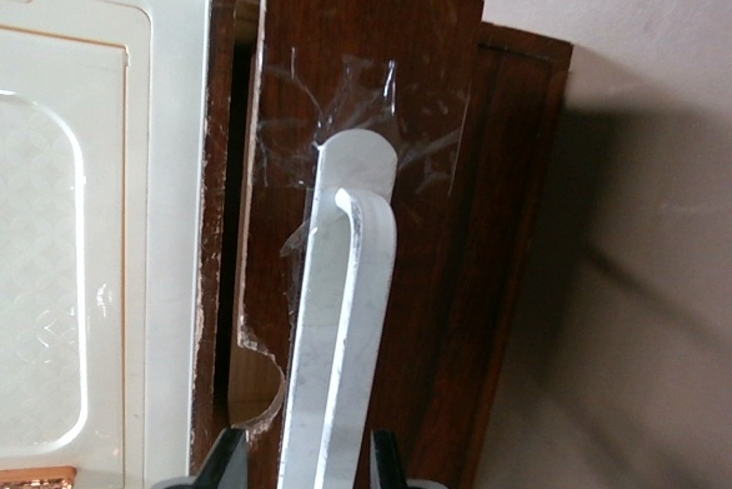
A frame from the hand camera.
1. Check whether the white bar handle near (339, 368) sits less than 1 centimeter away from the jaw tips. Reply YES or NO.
NO
